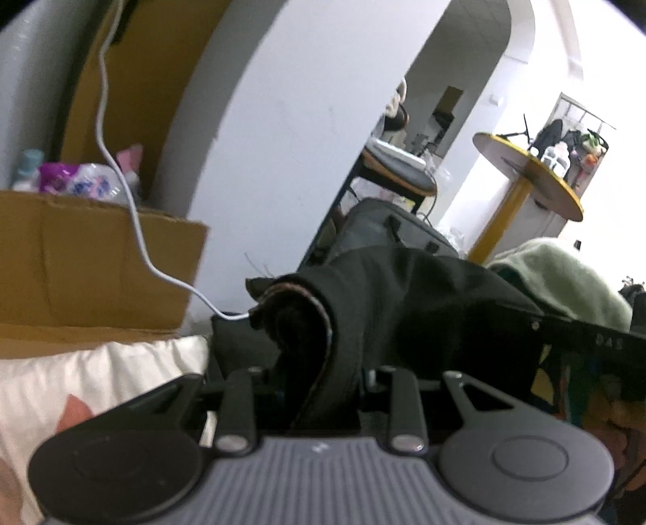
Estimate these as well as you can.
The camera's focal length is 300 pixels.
How far away does point x=244, y=175 sit from the point where this was shot?
A. 819mm
B. 379mm
C. 557mm
Answer:
B. 379mm
In terms of distance to the camera, which is greater: point x=333, y=417 or point x=496, y=97?
A. point x=496, y=97
B. point x=333, y=417
Answer:
A. point x=496, y=97
What is the distance between the camera and point x=472, y=94?
A. 2295mm
B. 6834mm
C. 3960mm
D. 1330mm
Answer:
A. 2295mm
distance camera point x=524, y=194
A. 558mm
B. 945mm
Answer:
B. 945mm
